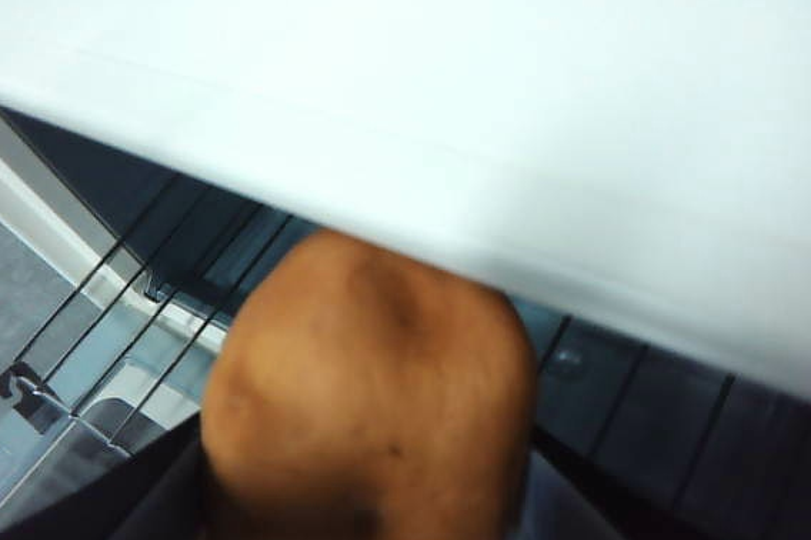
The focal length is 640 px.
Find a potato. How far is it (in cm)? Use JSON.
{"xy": [369, 435], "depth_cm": 9.6}
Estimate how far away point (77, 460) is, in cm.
32.9
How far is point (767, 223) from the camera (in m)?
0.07
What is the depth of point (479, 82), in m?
0.09
